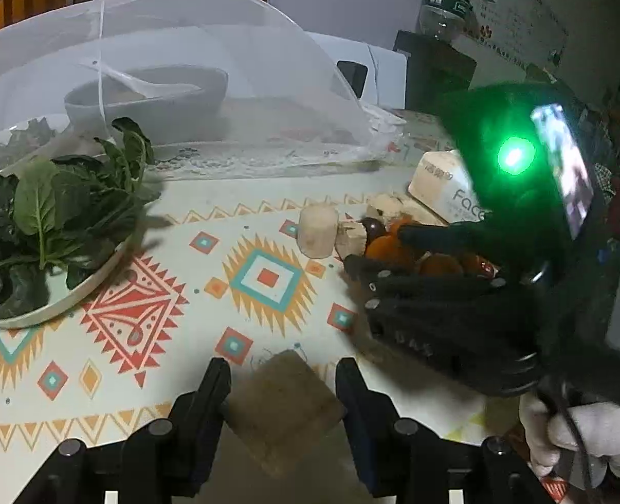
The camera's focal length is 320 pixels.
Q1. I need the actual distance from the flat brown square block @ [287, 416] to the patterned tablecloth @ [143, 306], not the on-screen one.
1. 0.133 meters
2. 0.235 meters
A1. 1.

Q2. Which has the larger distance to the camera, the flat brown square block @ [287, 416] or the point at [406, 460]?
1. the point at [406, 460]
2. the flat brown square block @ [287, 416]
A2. 2.

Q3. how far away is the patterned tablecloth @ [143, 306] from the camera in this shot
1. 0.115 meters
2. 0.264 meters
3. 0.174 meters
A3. 3.

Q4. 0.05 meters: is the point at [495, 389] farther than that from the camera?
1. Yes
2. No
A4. 1.

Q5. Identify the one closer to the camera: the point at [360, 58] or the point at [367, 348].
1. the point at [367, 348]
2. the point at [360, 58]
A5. 1.

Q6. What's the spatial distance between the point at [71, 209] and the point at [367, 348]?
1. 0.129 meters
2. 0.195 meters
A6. 2.

